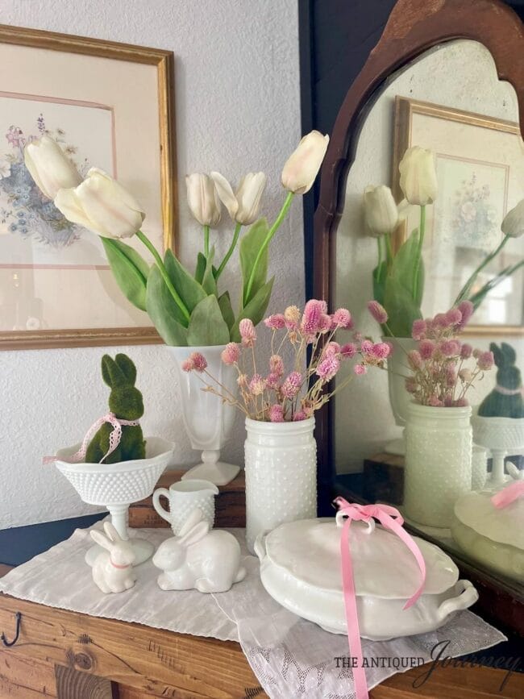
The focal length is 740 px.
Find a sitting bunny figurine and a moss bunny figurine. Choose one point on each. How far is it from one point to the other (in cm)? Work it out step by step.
Sitting bunny figurine: pixel (199, 558), depth ~ 100.3 cm
Moss bunny figurine: pixel (122, 411), depth ~ 109.3 cm
Offset in the image plane ~ 22.7 cm
Depth offset = 109.3 - 100.3 = 9.0 cm
Straight-line distance = sqrt(offset in the image plane**2 + depth offset**2) = sqrt(22.7**2 + 9.0**2) = 24.4 cm
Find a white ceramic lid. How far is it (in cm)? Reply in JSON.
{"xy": [367, 559], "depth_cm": 90.2}
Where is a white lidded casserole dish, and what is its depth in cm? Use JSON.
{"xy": [374, 578], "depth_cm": 87.4}
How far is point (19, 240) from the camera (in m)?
1.27
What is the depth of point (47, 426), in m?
1.34
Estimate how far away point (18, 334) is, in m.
1.28
